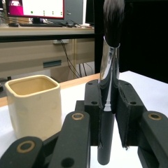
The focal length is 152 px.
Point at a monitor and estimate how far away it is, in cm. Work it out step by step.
Pixel: (35, 8)
Edges: (6, 11), (63, 11)
Apparent size = 63 − 6 = 57 px
Actual size ≈ 61.1 cm
Distance = focal length × actual size / apparent size = 152 × 61.1 / 57 = 162.9 cm
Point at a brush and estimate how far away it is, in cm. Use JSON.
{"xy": [108, 73], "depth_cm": 8.9}
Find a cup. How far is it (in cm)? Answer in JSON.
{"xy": [34, 105], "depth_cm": 24.1}
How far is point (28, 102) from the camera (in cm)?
23.4
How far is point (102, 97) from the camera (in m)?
0.096
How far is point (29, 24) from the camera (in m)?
1.547
